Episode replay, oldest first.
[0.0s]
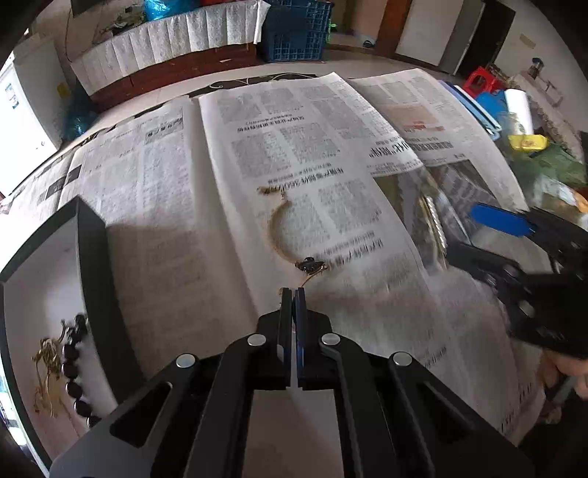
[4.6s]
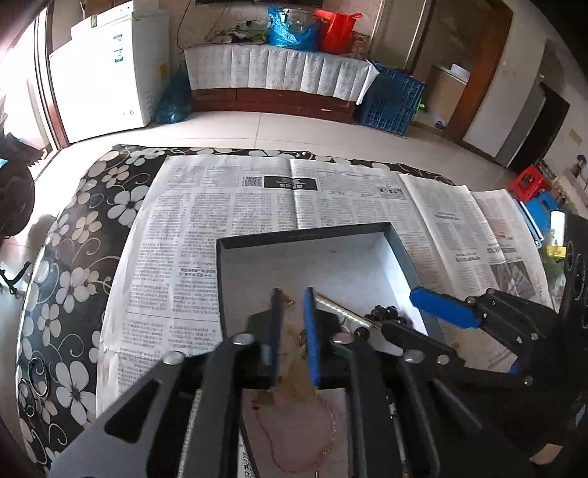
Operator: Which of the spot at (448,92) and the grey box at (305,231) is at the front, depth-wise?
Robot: the grey box at (305,231)
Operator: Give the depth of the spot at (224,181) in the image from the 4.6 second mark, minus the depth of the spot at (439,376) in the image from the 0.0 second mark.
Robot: 16.2 cm
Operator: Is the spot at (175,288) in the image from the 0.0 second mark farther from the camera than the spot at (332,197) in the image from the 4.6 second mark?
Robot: no
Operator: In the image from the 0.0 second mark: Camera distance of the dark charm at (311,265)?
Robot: 14.2 cm
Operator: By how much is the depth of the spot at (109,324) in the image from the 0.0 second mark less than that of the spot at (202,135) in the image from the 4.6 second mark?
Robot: 102.5 cm
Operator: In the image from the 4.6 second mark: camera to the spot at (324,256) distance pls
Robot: 22.5 cm
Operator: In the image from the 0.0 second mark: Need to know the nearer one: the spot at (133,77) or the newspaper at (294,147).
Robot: the newspaper at (294,147)
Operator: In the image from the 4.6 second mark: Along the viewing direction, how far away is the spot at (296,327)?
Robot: 18.0 cm
